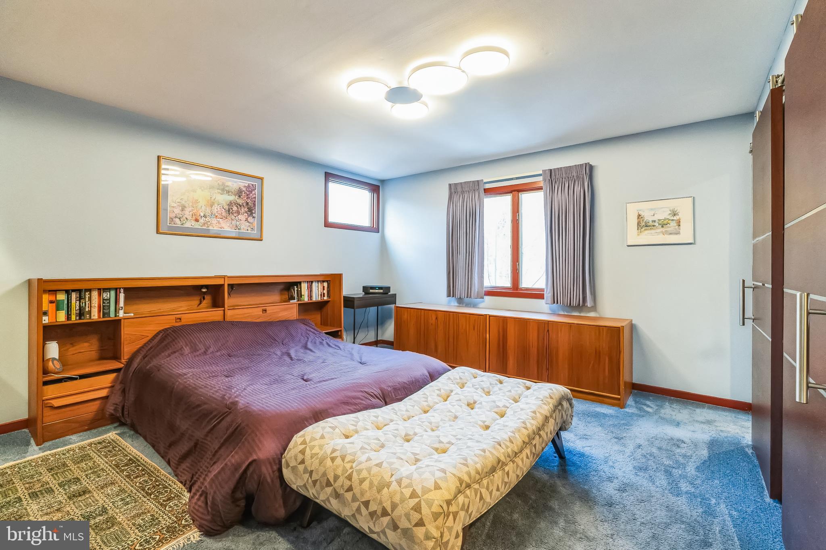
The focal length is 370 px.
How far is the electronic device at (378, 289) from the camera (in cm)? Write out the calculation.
Opposite edges: (362, 289), (390, 289)
Actual size ≈ 38.6 cm
Size in pixels = 390 - 362 = 28 px
Distance from the camera = focal length · actual size / size in pixels = 370 · 38.6 / 28 = 510.1 cm
